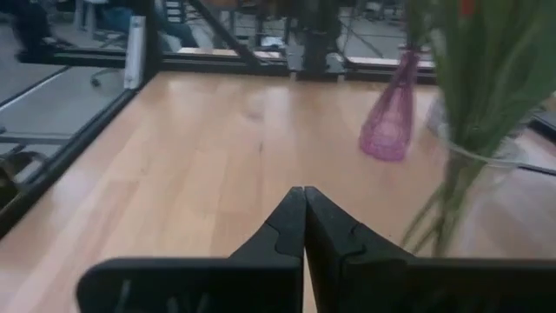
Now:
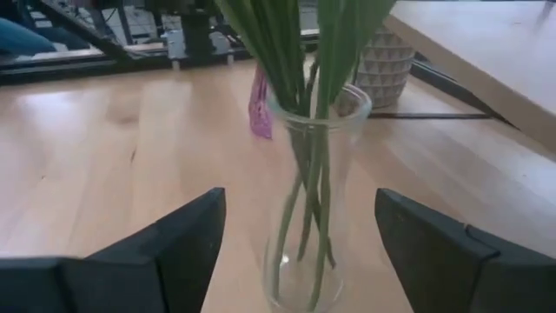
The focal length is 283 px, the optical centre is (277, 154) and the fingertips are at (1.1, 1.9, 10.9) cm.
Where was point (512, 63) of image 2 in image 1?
out of view
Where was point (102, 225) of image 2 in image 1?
[241, 198]
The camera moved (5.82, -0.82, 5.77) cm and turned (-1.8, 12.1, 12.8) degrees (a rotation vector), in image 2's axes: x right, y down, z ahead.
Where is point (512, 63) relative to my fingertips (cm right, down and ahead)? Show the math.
Same point in image 1: out of view, so can't triangulate
Estimated depth ≈ 14.1 cm
Right of the camera ≈ 11.9 cm
Down from the camera ≈ -4.6 cm
From the fingertips = (right, down, depth) − fingertips = (11.9, -4.6, 14.1) − (1.1, 1.9, 10.9) = (10.8, -6.5, 3.2) cm
Between the fingers? no
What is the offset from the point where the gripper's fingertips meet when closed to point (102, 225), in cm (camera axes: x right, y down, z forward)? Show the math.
Same point in image 1: (241, 198)
Lens distortion: small
Without the rotation = (241, 198) rotated by (1.8, -12.1, -12.8) degrees = (189, 205)
Parallax in x = 189 − 102 = 87 px
Pixels from centre = 189 − 277 = -88 px
Depth = (focal length × move right − pixels from centre × move ahead) ÷ parallax = (283 × 5.82 − (-88) × 5.77) ÷ 87 = (1647.06 − (-507.76)) ÷ 87 = 2154.82 ÷ 87 = 24.8 cm
Right of the camera = (x − centre x) × depth ÷ focal length = (102 − 277) × 24.8 ÷ 283 = -15.3 cm
Down from the camera = (y − centre y) × depth ÷ focal length = (225 − 154) × 24.8 ÷ 283 = 6.2 cm
From the fingertips = (right, down, depth) − fingertips = (-15.3, 6.2, 24.8) − (1.1, 1.9, 10.9) = (-16.4, 4.3, 13.9) cm
Between the fingers? no
